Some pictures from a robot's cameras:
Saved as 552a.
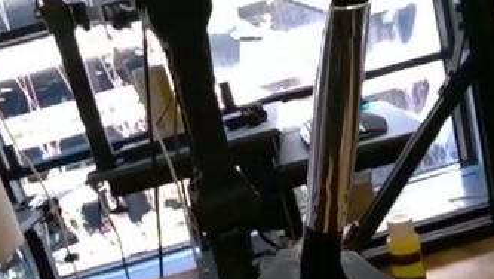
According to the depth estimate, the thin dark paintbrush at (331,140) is 0.09 meters from the camera.
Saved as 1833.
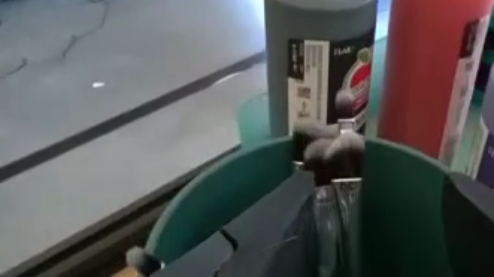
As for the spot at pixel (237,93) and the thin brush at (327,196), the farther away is the spot at pixel (237,93).
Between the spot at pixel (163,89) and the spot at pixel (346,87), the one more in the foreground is the spot at pixel (346,87).
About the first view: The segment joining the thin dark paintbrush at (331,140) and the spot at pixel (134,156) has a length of 1.10 meters.
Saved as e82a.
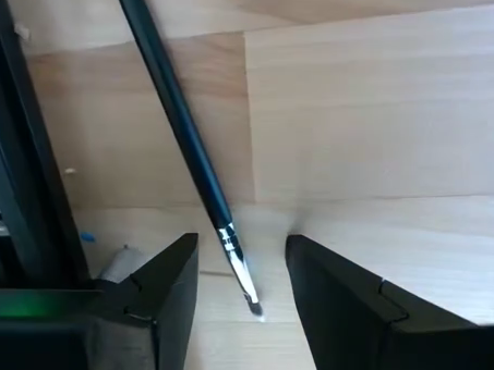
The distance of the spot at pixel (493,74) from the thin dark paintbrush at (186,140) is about 0.07 meters.
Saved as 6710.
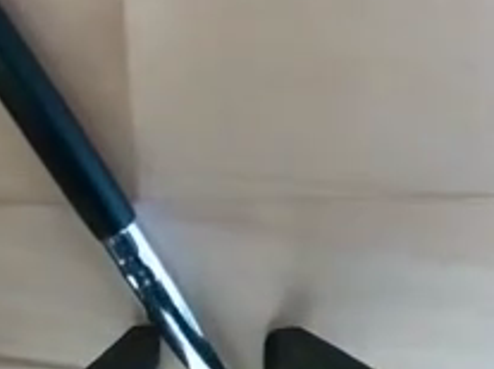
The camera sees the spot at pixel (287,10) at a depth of 0.09 meters.
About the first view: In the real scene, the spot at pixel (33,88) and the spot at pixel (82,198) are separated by 0.81 meters, point to point.
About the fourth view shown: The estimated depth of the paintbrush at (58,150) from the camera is 0.09 meters.
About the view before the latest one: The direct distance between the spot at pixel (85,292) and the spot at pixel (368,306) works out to 0.07 meters.
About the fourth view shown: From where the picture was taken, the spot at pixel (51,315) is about 0.10 meters away.
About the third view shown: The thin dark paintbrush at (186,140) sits 0.09 meters from the camera.
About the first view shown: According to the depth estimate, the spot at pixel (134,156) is 1.15 meters from the camera.
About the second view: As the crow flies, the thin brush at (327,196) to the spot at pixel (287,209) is 0.04 meters.
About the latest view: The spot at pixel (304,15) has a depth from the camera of 0.09 meters.
